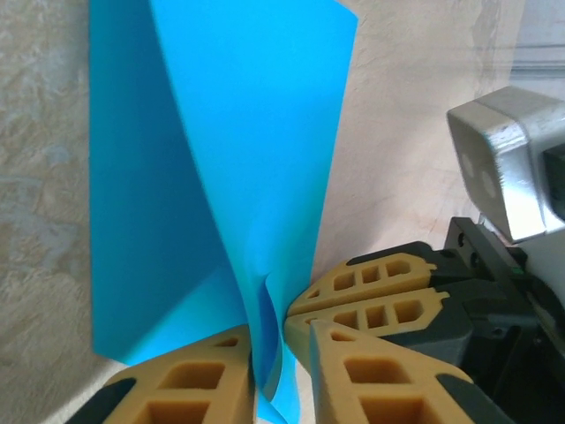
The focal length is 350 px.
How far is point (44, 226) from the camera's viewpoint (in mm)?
69

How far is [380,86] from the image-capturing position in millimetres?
170

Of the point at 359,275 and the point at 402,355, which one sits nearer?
the point at 402,355

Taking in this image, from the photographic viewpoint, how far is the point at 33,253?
0.068m

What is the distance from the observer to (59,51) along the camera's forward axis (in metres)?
0.063

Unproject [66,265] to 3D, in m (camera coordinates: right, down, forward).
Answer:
(-0.046, 0.012, 0.074)

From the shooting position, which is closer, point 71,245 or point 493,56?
point 71,245

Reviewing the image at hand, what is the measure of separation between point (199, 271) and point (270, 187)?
3.8cm

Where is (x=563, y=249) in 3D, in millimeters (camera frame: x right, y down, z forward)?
(96, 13, 114)

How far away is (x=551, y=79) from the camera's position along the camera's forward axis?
482 mm

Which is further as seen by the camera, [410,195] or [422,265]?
[410,195]

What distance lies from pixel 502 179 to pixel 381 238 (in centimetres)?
13.0

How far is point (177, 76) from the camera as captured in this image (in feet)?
0.276

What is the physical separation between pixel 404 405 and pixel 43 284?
74mm

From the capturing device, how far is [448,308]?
120 millimetres

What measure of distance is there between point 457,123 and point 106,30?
0.109 m

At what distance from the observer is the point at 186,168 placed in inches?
3.65

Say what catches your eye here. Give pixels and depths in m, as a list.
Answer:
- paper (238, 132): 0.104 m
